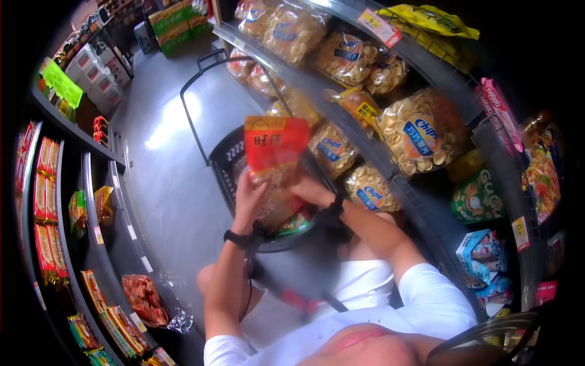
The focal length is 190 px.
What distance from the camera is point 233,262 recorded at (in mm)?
376

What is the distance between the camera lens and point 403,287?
29.7cm

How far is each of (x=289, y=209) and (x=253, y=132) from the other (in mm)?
445

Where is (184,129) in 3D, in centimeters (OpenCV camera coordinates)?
(-75.9, -36.4, 100.7)

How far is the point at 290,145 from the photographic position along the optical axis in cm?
45.7

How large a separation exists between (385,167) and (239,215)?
1.448 feet

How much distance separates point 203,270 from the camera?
16.71 inches

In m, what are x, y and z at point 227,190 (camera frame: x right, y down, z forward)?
(-0.264, 0.018, 0.629)

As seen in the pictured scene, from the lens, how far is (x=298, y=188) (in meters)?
0.454

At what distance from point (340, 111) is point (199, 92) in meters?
1.192

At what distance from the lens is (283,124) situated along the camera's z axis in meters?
0.428

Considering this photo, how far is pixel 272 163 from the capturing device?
458mm

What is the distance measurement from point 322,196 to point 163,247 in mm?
1025

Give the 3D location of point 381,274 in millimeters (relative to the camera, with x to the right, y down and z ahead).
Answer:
(229, 255, 464)

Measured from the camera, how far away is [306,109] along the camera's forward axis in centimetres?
76.5

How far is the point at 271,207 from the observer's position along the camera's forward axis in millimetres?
749

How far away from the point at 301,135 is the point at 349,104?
0.219 m

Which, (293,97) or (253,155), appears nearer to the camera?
(253,155)

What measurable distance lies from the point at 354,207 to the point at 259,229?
444mm

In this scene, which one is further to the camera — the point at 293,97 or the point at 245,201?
the point at 293,97
